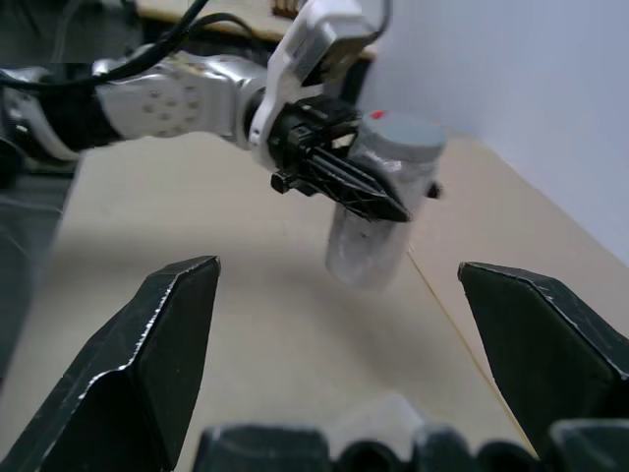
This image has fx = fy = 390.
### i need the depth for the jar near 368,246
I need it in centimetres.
~26.8 cm

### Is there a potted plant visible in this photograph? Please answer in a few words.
No, there is not.

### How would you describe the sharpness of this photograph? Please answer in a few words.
Somewhat soft and blurry.

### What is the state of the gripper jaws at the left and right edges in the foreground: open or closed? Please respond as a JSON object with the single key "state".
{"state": "open"}

